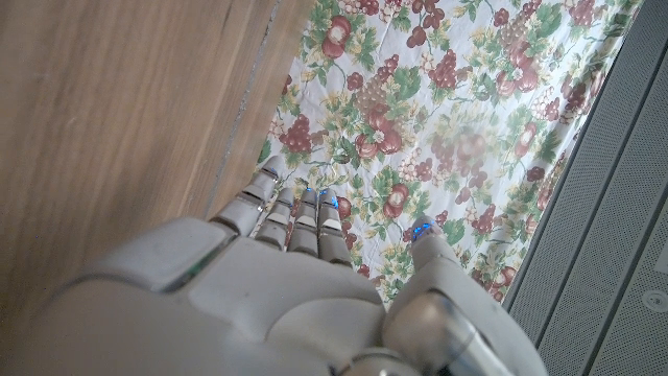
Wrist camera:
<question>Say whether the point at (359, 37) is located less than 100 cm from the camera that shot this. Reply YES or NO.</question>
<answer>YES</answer>
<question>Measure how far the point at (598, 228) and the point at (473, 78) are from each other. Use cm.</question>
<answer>approximately 114 cm</answer>
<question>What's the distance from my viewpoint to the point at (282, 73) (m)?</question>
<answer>approximately 0.50 m</answer>
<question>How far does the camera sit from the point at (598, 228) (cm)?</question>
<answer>approximately 115 cm</answer>
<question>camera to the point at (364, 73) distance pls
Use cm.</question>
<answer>approximately 60 cm</answer>
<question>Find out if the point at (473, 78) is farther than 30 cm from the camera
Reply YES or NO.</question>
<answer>YES</answer>
